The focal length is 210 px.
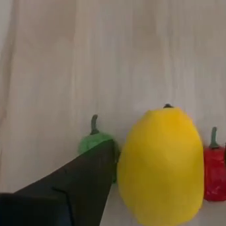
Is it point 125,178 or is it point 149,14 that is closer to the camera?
point 125,178

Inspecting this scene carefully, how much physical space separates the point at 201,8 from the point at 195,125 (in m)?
0.09

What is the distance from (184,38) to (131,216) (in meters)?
0.13

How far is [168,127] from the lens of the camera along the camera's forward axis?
101 millimetres

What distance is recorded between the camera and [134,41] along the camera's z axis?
0.16 meters

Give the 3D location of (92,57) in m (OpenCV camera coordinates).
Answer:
(-0.015, -0.041, 0.165)

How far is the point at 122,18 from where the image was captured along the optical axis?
0.17 m

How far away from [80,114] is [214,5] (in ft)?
0.43

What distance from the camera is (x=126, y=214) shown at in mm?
141

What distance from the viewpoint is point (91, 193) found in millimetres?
76

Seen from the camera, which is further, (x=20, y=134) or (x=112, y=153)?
(x=20, y=134)

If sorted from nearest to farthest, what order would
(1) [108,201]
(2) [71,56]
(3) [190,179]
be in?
(3) [190,179] < (1) [108,201] < (2) [71,56]

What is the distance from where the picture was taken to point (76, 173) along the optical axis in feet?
0.24

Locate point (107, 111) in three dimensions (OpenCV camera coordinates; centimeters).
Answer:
(-0.3, -0.1, 15.6)

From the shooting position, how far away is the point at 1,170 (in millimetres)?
162

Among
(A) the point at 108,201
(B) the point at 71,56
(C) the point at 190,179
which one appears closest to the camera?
(C) the point at 190,179

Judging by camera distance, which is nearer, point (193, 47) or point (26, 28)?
point (193, 47)

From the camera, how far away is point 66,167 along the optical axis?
0.08 metres

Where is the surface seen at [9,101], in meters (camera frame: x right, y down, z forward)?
(-0.074, -0.008, 0.170)

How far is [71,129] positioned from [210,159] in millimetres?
96

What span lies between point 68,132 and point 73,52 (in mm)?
60

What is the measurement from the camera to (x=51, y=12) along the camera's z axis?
17.8cm
